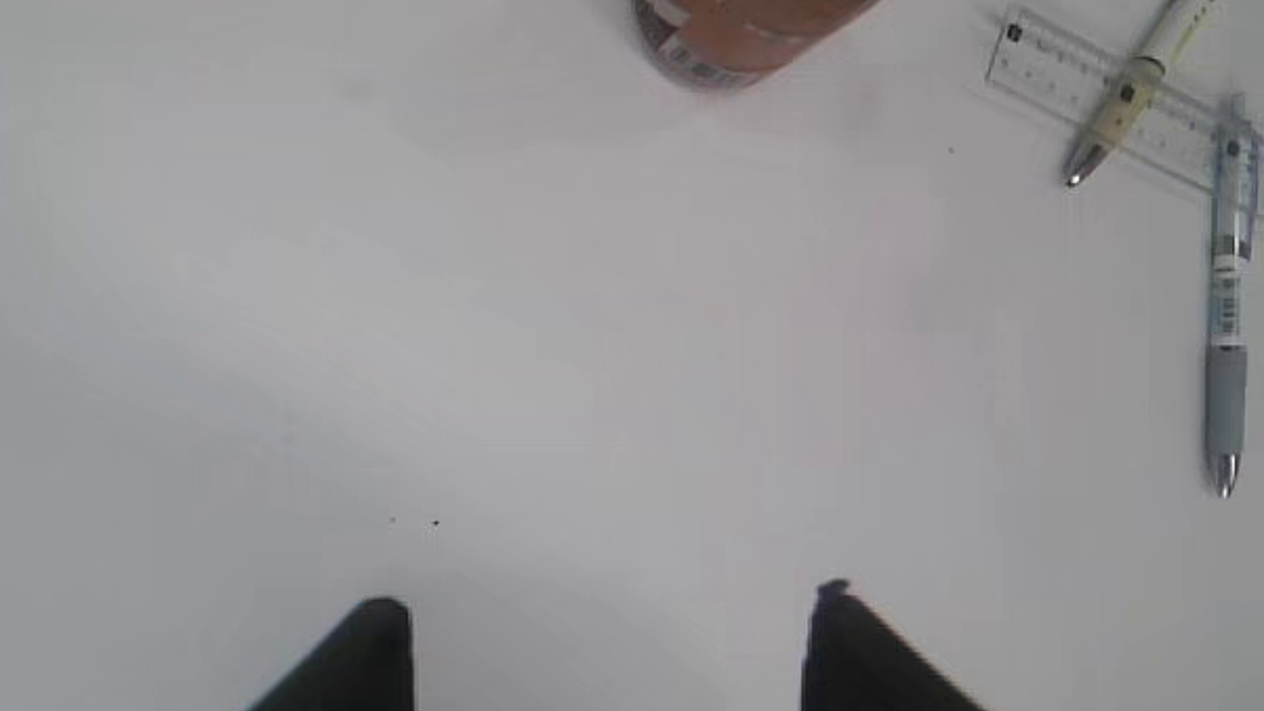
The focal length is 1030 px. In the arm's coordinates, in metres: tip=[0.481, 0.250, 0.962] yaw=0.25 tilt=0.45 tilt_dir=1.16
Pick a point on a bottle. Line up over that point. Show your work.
Bottle: pixel (732, 3)
Spot straight below the gripper: (417, 494)
Offset right in the picture ≈ 0.071 m
Offset up in the picture ≈ 0.130 m
Picture right, in the arm's axes = (cos(yaw), sin(yaw)) = (cos(0.25), sin(0.25)) = (0.969, 0.247)
Picture up, in the arm's axes = (-sin(yaw), cos(yaw)) = (-0.247, 0.969)
Move = offset right × picture right + offset up × picture up = 0.071 × (0.969, 0.247) + 0.130 × (-0.247, 0.969) = (0.037, 0.144) m
Goal = tip + move = (0.481, 0.250) + (0.037, 0.144) = (0.518, 0.394) m
Distance to move = √(0.037² + 0.144²) = 0.149 m
Lined up to begin with (within 0.02 m)? 0.149 ≥ 0.02, so no
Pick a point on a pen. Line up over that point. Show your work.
Pen: pixel (1237, 139)
Spot straight below the gripper: (417, 494)
Offset right in the picture ≈ 0.295 m
Offset up in the picture ≈ 0.124 m
Picture right, in the arm's axes = (cos(yaw), sin(yaw)) = (cos(0.25), sin(0.25)) = (0.969, 0.247)
Picture up, in the arm's axes = (-sin(yaw), cos(yaw)) = (-0.247, 0.969)
Move = offset right × picture right + offset up × picture up = 0.295 × (0.969, 0.247) + 0.124 × (-0.247, 0.969) = (0.255, 0.193) m
Goal = tip + move = (0.481, 0.250) + (0.255, 0.193) = (0.736, 0.443) m
Distance to move = √(0.255² + 0.193²) = 0.320 m
Lined up to begin with (within 0.02 m)? 0.320 ≥ 0.02, so no
